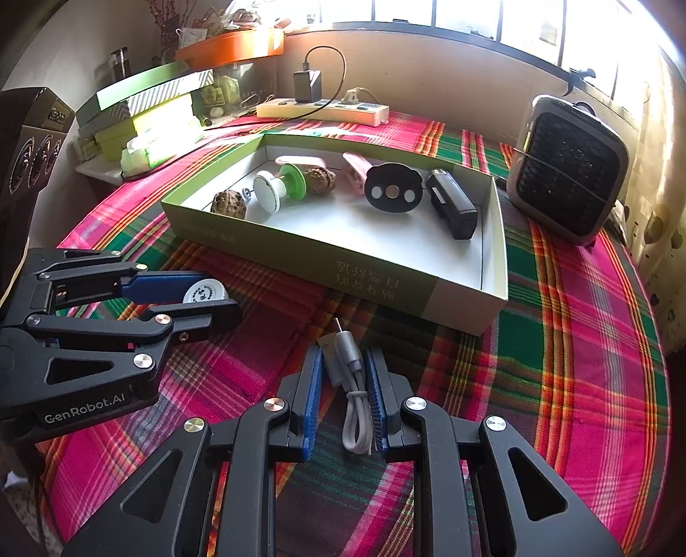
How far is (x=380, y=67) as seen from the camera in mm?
436

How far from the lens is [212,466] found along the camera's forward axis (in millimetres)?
60

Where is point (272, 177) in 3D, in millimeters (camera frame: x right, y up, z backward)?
(-59, 95, -210)

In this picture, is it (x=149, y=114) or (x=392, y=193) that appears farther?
(x=149, y=114)

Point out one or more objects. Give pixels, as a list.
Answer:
- coiled grey cable [353, 403]

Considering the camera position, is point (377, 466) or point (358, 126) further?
point (358, 126)

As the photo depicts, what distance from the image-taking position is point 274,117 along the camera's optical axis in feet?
1.396

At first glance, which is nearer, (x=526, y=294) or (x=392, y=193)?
(x=526, y=294)

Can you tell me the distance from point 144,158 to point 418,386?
0.436 metres

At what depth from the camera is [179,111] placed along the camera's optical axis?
0.370m

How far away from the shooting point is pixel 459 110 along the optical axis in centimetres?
43.0

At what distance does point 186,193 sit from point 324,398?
0.193m

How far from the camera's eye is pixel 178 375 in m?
0.120

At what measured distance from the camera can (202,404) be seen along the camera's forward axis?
11.1 cm

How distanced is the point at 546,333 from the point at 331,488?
15.8 cm

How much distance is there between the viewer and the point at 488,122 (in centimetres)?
41.6

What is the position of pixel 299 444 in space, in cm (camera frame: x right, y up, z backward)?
(-1.2, -4.6, -6.7)

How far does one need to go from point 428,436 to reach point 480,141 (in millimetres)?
489
